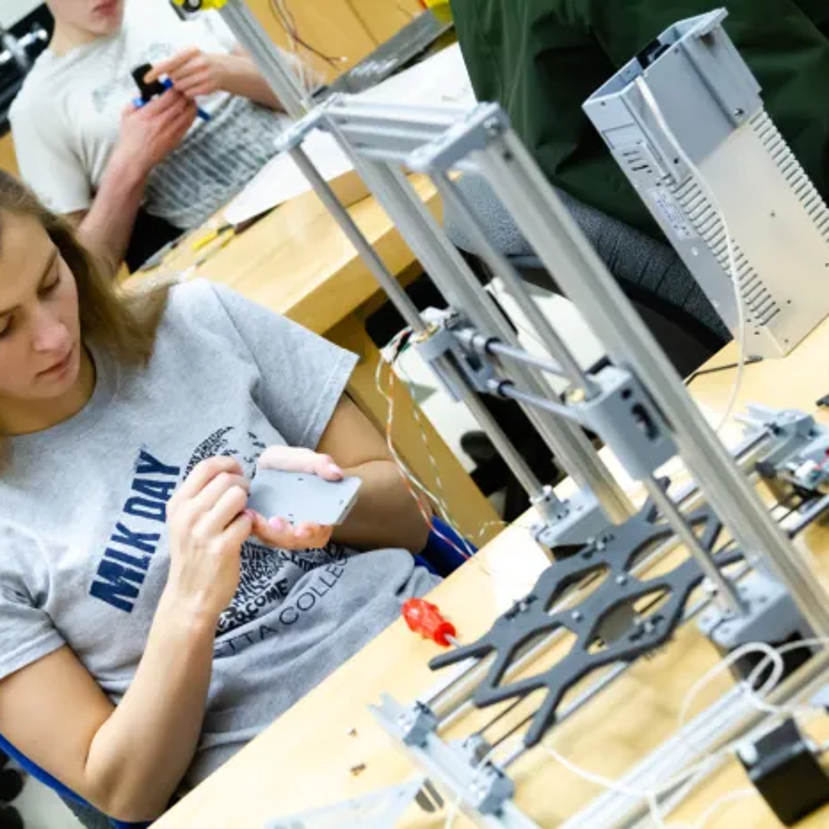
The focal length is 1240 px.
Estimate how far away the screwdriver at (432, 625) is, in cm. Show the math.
Edge pixels: (402, 604), (457, 639)
Physical size across the view: about 5.7 cm
Size in pixels = sqrt((457 - 402)^2 + (639 - 604)^2) = 65 px
Depth = focal length * physical size / size in pixels = 1240 * 5.7 / 65 = 108.7 cm
